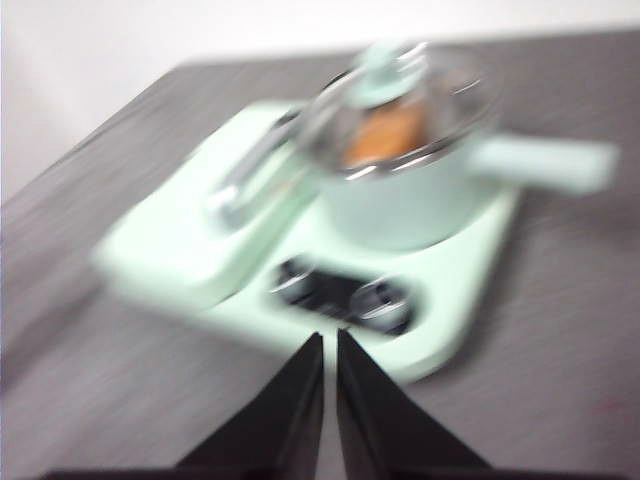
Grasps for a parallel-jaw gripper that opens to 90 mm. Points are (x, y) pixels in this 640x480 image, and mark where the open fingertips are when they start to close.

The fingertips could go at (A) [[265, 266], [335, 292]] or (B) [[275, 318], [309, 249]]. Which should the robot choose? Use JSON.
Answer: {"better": "A", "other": "blocked"}

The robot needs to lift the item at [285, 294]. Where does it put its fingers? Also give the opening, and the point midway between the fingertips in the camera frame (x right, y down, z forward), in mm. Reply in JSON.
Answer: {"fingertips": [[267, 283], [325, 278]], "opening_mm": 52, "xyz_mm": [-27, 36, 374]}

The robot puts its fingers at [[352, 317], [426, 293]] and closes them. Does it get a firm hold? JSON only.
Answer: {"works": true}

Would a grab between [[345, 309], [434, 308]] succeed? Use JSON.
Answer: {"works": true}

